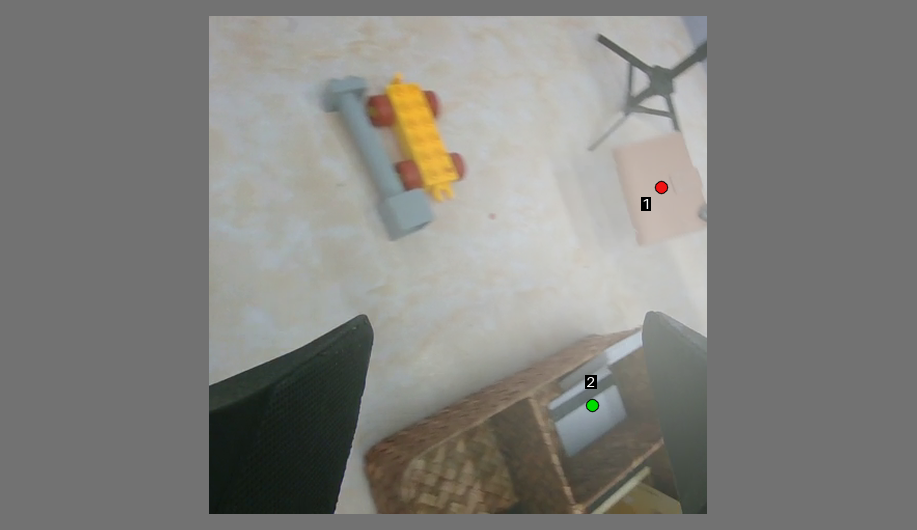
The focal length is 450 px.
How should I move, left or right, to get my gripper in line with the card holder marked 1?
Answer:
right
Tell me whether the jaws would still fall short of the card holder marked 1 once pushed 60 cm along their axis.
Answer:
No
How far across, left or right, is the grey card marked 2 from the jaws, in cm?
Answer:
Roughly 8 cm right.
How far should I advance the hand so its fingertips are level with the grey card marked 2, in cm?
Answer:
10 cm from the fingertips.
